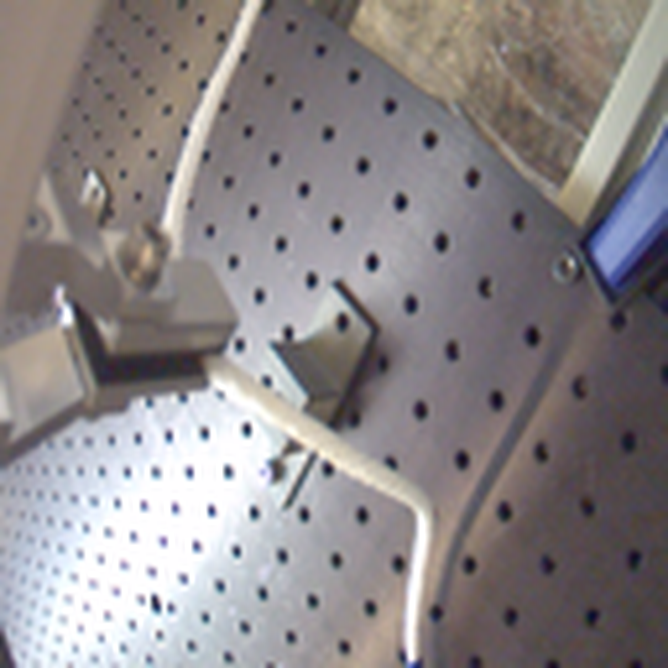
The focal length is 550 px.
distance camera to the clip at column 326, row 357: 258 millimetres
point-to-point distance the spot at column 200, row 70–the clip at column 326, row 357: 163 millimetres
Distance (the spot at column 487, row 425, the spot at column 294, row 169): 135 millimetres
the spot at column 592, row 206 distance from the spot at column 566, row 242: 20 millimetres
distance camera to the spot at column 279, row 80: 281 millimetres
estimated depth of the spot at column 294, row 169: 274 millimetres
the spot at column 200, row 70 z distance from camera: 318 millimetres
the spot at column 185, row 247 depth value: 324 millimetres
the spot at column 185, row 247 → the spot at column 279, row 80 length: 97 millimetres
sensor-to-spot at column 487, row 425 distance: 216 millimetres
